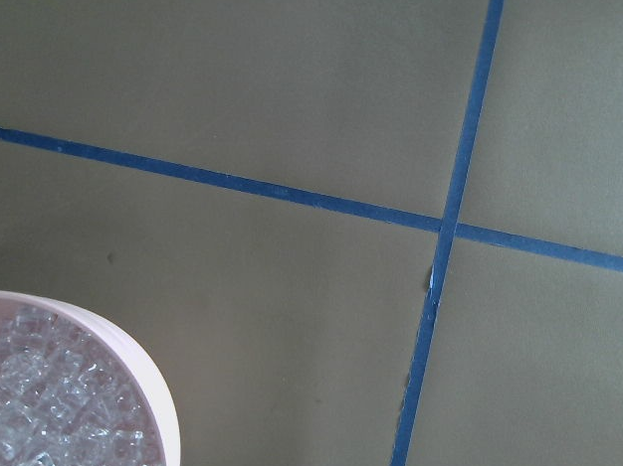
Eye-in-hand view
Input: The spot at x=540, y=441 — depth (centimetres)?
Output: About 31.9 cm
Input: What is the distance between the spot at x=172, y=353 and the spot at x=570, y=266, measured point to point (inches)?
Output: About 11.4 in
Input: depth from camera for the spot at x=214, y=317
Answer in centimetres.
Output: About 33.3 cm
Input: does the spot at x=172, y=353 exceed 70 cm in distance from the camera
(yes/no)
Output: No
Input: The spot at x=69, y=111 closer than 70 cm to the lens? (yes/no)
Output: Yes
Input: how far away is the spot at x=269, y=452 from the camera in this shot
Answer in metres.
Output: About 0.327 m
